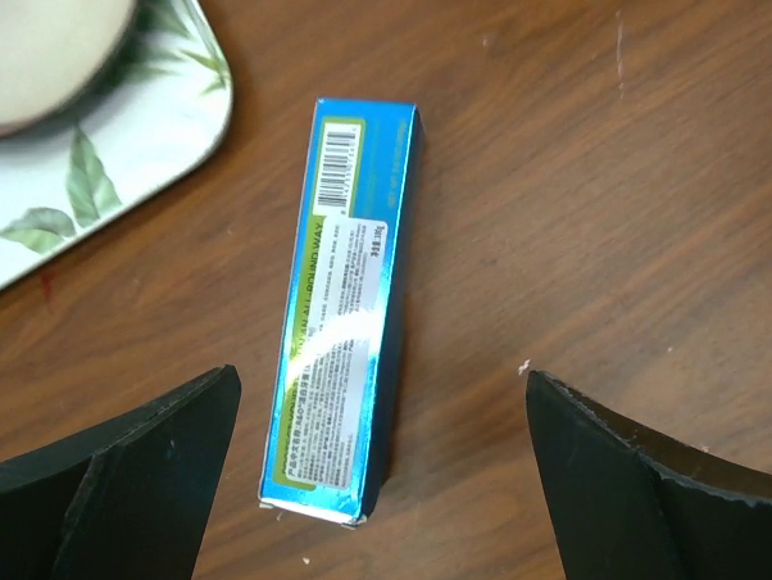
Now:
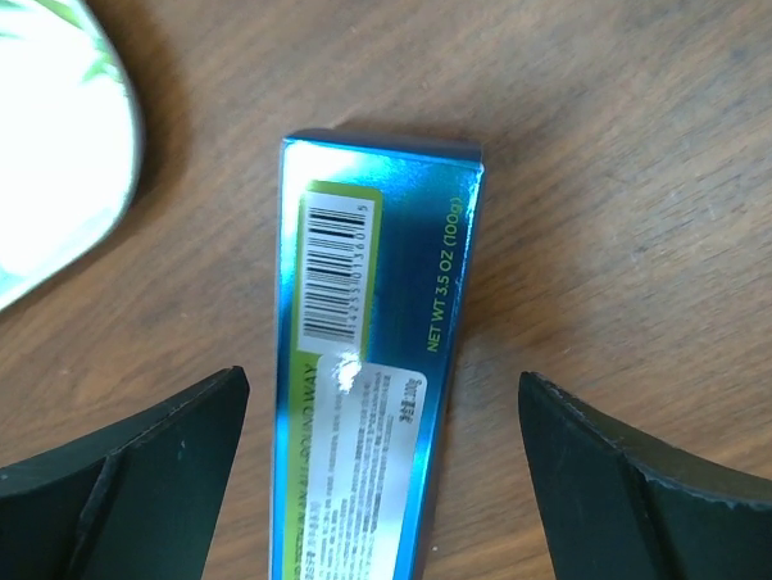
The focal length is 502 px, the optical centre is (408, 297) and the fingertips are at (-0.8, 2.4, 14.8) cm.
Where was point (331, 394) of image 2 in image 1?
[330, 241]
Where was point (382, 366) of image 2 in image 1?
[362, 219]
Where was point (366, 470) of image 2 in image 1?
[348, 296]
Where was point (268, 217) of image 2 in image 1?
[297, 165]
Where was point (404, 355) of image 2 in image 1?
[374, 212]
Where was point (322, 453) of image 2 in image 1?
[320, 288]
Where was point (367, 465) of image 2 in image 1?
[349, 292]
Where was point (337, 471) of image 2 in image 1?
[329, 300]
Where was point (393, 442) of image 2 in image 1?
[366, 272]
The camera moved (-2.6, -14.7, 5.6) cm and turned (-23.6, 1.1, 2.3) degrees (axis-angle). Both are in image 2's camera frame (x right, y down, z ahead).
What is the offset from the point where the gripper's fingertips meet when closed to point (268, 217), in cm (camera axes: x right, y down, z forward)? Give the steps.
In image 1: (297, 165)
Lens distortion: small
Without the rotation = (297, 165) rotated by (23.6, -1.1, -2.3) degrees = (248, -95)
Parallax in y = -95 − 217 = -312 px
Pixels from centre = -95 − 297 = -392 px
Depth = (focal length × move down − pixels from centre × move ahead) / parallax = (502 × (-14.7) − (-392) × 5.6) / (-312) = (-7379.4 − (-2195.2)) / (-312) = -5184.2 / (-312) = 16.6 cm
Right of the camera = (x − centre x) × depth / focal length = (268 − 408) × 16.6 / 502 = -4.6 cm
Down from the camera = (y − centre y) × depth / focal length = (217 − 297) × 16.6 / 502 = -2.6 cm
From the fingertips = (right, down, depth) − fingertips = (-4.6, -2.6, 16.6) − (-0.8, 2.4, 14.8) = (-3.8, -5.0, 1.8) cm
If I closed now, would that point be between the fingertips? no
